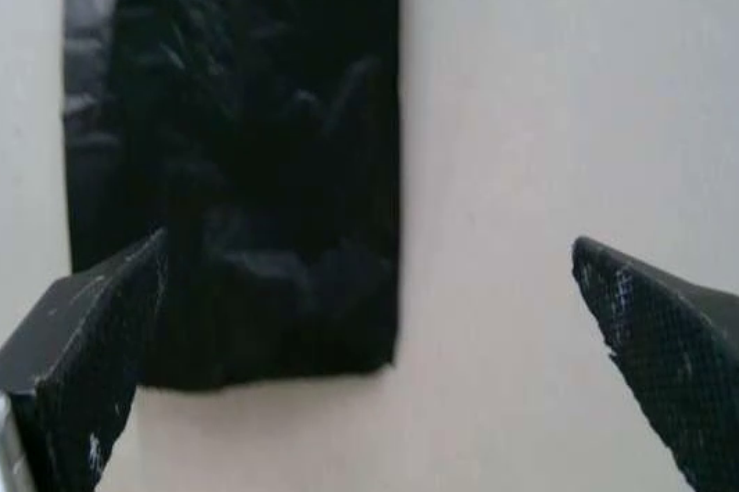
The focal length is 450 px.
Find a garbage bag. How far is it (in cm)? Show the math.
Pixel: (232, 108)
Endpoints: (67, 143), (398, 143)
Span in the image = 398 − 67 = 331 px
Actual span ≈ 31.2 cm
Depth = focal length × actual span / span in the image = 450 × 31.2 / 331 = 42.4 cm
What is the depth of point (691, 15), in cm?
34.7
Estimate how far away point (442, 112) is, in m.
0.40
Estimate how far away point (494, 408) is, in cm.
43.1
